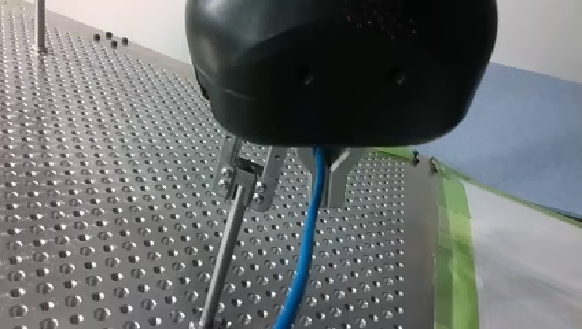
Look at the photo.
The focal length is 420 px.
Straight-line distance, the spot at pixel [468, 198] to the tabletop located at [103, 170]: 46.0 centimeters.
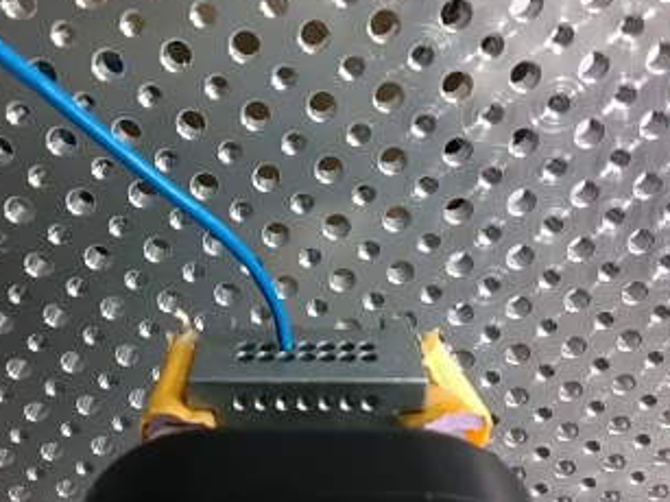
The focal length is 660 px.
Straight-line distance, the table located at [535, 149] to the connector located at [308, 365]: 12.6 centimeters.
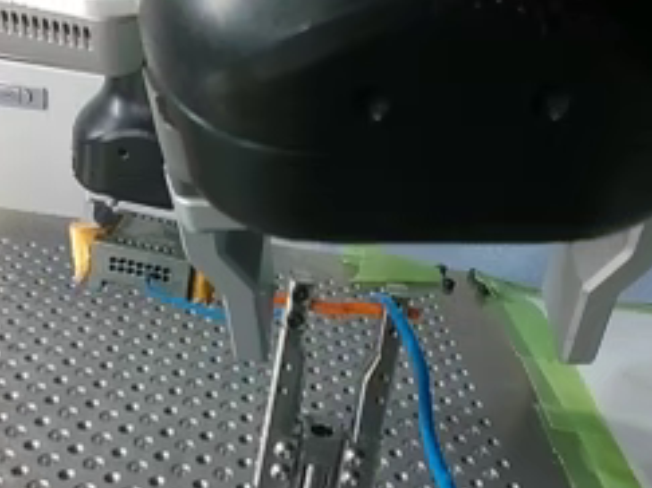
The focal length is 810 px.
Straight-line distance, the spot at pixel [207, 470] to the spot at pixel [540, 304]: 36.9 centimeters.
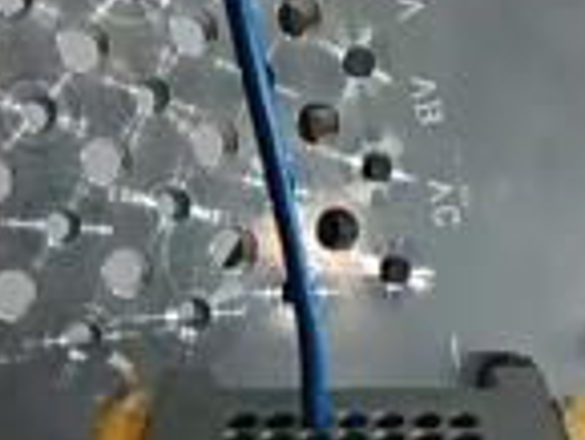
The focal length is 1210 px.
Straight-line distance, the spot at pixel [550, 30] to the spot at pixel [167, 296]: 9.2 centimeters.
